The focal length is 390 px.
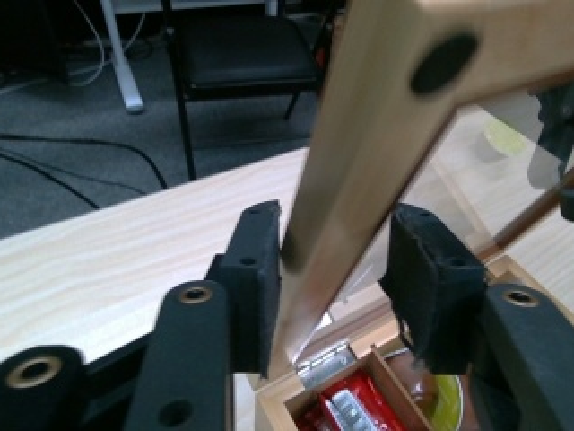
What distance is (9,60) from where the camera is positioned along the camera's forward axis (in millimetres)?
1514

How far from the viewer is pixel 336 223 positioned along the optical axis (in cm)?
8.1

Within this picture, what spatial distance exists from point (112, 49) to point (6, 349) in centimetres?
190.3

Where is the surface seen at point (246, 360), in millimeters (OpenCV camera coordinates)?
(-8, 30, 80)

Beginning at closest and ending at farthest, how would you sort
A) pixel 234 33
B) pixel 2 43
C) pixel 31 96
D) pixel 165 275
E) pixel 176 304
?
pixel 176 304, pixel 165 275, pixel 234 33, pixel 2 43, pixel 31 96

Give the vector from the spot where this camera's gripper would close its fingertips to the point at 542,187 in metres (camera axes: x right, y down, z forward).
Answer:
(0.133, -0.024, 0.104)

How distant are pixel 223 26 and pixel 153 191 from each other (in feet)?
1.902

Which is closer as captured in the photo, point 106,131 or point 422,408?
point 422,408

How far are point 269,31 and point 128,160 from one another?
26.13 inches

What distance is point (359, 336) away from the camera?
0.253 metres

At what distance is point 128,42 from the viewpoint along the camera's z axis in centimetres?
188.5

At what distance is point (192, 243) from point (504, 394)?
0.349 m

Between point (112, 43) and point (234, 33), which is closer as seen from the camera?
point (234, 33)

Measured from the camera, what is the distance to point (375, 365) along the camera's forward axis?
0.246m

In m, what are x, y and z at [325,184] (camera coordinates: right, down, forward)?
(0.008, -0.006, 0.076)

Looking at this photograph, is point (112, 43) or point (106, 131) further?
point (112, 43)

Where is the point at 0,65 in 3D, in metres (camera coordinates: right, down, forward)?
(-1.109, -0.582, 1.548)

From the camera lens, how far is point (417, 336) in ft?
0.273

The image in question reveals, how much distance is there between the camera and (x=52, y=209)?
1227mm

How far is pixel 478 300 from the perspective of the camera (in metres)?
0.073

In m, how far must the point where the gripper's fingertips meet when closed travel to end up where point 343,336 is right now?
0.156

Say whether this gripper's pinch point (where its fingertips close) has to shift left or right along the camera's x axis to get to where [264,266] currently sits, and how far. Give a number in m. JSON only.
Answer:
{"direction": "left", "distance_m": 0.019}

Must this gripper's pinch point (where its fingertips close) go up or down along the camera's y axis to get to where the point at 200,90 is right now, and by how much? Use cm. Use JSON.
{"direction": "up", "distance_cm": 34.4}

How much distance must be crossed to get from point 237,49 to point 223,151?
426mm

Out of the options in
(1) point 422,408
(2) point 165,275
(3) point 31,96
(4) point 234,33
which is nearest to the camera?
(1) point 422,408

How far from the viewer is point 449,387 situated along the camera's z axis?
0.254 metres

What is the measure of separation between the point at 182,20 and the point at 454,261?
1383 mm
